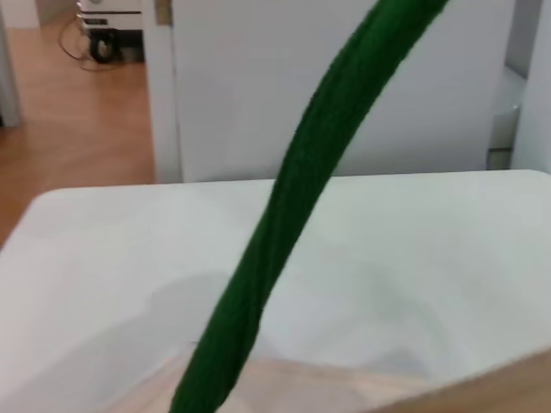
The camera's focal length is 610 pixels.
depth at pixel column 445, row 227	591 millimeters
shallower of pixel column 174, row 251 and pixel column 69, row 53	pixel column 174, row 251
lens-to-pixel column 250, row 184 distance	676 millimeters
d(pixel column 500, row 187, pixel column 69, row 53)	3298 millimeters
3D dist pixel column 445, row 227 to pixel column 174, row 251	261 millimeters
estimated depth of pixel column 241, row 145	690 millimeters
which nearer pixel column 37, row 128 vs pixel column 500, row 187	pixel column 500, row 187
